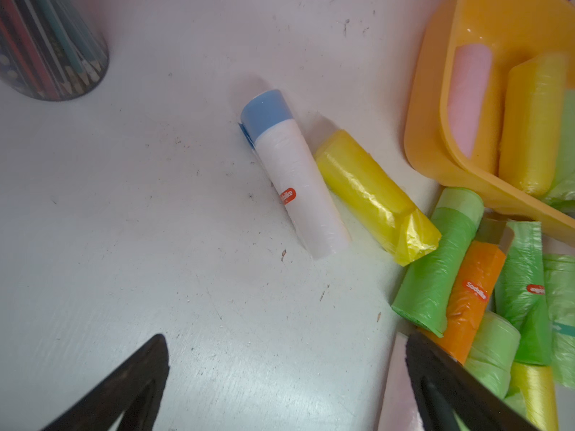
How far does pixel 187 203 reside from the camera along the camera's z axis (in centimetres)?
22.0

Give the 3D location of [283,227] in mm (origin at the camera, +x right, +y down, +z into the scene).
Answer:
(-5, 11, 241)

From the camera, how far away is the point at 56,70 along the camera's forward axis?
172mm

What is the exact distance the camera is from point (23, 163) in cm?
18.9

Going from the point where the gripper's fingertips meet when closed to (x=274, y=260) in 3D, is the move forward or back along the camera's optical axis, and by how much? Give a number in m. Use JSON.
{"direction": "forward", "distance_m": 0.140}

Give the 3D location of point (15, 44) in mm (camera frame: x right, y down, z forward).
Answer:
(-170, -100, 146)

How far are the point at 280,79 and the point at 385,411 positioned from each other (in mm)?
325

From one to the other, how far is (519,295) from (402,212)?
0.185m

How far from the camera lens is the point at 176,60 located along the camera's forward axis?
22.9 centimetres

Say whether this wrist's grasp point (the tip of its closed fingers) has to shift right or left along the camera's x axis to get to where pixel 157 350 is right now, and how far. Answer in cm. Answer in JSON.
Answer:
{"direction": "left", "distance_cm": 4.8}

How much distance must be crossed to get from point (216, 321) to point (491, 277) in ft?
0.911

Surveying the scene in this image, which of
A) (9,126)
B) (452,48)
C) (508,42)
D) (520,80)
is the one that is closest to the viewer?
(9,126)

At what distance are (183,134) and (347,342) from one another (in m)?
0.250

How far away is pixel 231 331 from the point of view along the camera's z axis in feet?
0.721

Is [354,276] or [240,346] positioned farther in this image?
[354,276]

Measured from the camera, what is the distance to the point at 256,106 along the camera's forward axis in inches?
8.08

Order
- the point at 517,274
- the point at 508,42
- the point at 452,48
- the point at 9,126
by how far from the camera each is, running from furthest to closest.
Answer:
the point at 508,42 > the point at 517,274 > the point at 452,48 > the point at 9,126

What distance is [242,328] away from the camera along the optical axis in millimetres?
223

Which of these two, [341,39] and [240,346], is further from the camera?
[341,39]

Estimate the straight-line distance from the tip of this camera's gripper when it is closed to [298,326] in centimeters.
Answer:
15.0

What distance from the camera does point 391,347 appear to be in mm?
258

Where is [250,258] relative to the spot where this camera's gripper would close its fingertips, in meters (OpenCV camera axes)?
(-0.034, -0.011, 0.134)

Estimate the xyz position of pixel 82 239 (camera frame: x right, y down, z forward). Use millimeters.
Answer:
(-169, 18, 195)

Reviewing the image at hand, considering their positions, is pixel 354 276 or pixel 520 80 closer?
pixel 354 276

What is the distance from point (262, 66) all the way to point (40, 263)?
256 mm

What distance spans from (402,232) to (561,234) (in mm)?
241

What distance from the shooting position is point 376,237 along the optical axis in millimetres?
243
